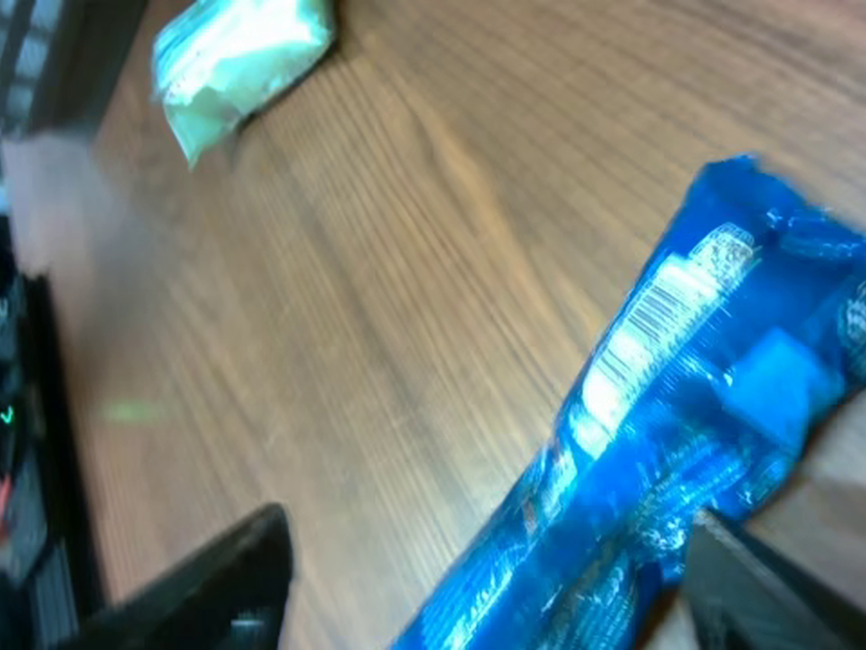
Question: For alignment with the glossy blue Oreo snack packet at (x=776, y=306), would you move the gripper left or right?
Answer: My answer: right.

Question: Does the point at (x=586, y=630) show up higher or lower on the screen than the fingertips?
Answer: The point at (x=586, y=630) is lower in the image.

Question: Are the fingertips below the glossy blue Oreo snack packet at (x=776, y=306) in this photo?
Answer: Yes.

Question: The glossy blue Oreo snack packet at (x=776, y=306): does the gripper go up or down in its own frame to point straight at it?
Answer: It's up.

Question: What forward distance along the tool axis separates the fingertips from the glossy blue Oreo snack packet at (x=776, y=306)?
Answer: Estimated 1.4 inches.

